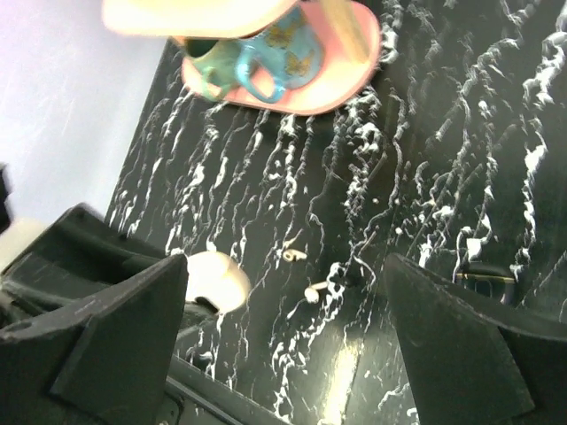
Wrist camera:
Please compare the spot at pixel (60,212) and the spot at pixel (478,16) and say which is nearer to the camera.
=> The spot at pixel (478,16).
Please compare the spot at pixel (79,241) and the spot at pixel (193,243) and say which is nearer to the camera.
=> The spot at pixel (79,241).
Please compare the spot at pixel (1,105) and the spot at pixel (289,108) and say which is nearer to the camera.
=> The spot at pixel (289,108).
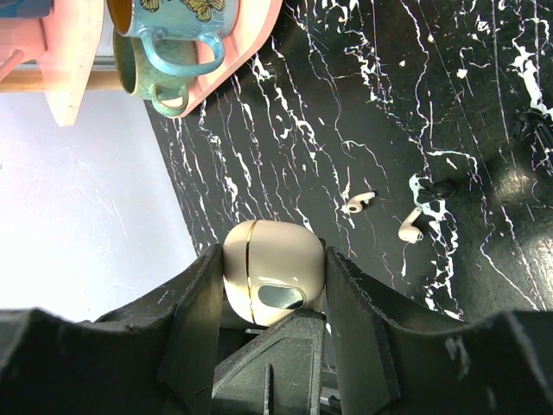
Please compare the spot at pixel (143,88) and the spot at pixel (292,349) and say which is nearer to the camera.
=> The spot at pixel (292,349).
Please compare the spot at pixel (409,363) and the spot at pixel (262,175) and say which is nearer to the camera.
=> The spot at pixel (409,363).
Please compare the spot at pixel (40,125) and the spot at pixel (320,220) and say which is nearer to the camera.
=> The spot at pixel (320,220).
